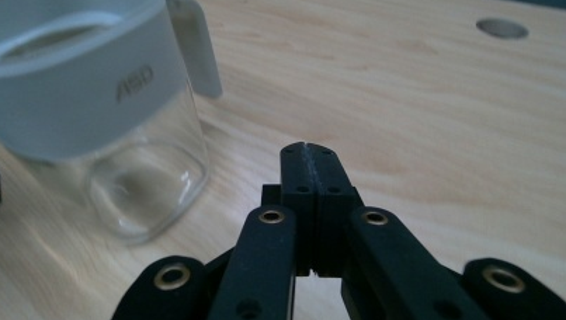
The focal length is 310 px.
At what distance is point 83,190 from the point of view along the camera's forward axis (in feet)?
0.624

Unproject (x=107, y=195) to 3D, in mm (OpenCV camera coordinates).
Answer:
(-109, 22, 187)

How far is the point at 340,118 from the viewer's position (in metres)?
0.235

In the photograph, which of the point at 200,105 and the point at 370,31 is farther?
the point at 370,31

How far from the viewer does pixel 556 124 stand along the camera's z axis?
0.230 m

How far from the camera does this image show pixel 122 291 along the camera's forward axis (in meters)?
0.150

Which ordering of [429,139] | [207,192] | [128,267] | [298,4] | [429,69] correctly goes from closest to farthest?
1. [128,267]
2. [207,192]
3. [429,139]
4. [429,69]
5. [298,4]

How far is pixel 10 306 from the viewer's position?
5.72 inches

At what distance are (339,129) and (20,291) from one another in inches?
8.16

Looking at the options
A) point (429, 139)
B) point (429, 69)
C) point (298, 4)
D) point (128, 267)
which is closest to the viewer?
point (128, 267)

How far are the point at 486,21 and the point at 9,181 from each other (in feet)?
1.525

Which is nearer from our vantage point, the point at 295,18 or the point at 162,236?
the point at 162,236

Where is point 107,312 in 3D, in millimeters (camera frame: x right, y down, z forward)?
(-83, 72, 144)

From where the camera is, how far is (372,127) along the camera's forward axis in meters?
0.228

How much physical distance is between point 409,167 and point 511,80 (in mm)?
153

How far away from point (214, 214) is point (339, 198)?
0.386 ft

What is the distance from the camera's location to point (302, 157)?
104 millimetres

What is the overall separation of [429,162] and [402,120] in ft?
0.140

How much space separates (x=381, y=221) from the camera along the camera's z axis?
73 millimetres

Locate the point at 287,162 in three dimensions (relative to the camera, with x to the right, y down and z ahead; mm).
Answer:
(1, 1, 98)

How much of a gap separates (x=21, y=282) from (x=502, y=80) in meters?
0.368

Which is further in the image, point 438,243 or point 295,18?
point 295,18

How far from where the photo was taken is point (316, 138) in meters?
0.221
